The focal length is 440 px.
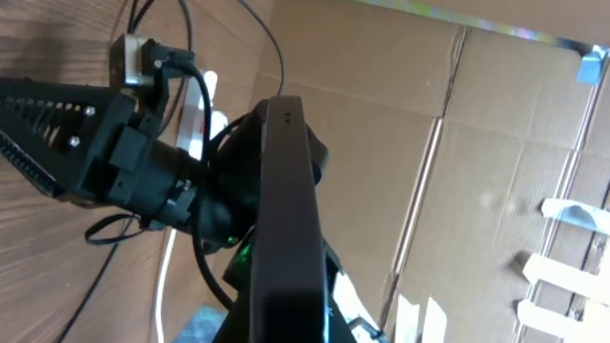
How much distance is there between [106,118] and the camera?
263 mm

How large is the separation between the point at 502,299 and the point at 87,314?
899 mm

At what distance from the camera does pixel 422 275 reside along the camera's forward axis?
1052mm

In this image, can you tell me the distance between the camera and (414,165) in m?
1.025

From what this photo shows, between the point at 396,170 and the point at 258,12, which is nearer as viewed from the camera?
the point at 258,12

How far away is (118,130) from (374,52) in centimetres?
82.8

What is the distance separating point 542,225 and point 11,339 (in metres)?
1.018

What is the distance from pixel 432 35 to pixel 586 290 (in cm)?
68.0

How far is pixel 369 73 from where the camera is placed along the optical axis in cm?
101.4

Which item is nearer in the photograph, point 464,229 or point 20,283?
point 20,283

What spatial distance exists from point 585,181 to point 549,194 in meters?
0.082

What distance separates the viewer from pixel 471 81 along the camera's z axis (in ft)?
3.246

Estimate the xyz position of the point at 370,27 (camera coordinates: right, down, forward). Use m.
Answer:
(0.152, -0.335, 1.003)

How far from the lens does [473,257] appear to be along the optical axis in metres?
1.035

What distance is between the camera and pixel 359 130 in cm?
103.0

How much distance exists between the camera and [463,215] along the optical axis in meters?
1.026

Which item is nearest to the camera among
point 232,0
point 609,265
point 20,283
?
point 20,283

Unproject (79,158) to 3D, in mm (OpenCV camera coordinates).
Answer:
(-133, -8, 253)

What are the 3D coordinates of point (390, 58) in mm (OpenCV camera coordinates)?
(198, -263, 1005)

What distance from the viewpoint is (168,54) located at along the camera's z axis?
32.0 cm

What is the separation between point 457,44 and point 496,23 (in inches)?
3.57

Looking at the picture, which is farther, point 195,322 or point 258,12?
point 195,322

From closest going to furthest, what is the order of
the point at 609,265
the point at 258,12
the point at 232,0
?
the point at 232,0 < the point at 258,12 < the point at 609,265
